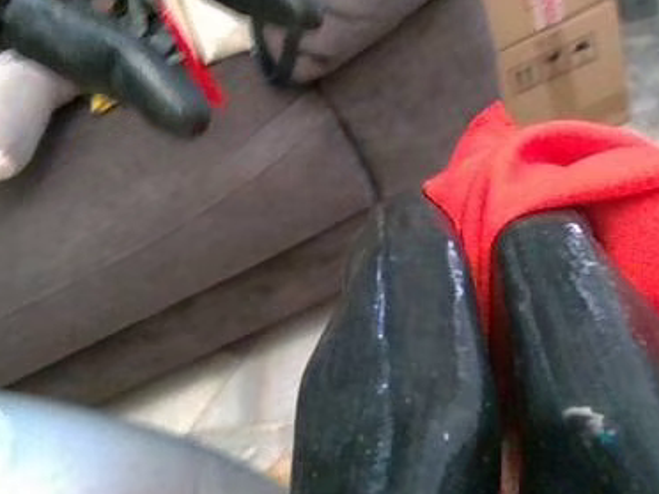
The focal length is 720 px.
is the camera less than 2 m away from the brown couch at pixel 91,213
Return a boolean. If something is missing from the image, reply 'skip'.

true

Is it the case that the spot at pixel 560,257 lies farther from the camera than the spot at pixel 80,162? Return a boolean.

false

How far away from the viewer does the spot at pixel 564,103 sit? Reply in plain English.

Relative to the camera, the spot at pixel 564,103 sits at a depth of 1.116 m.

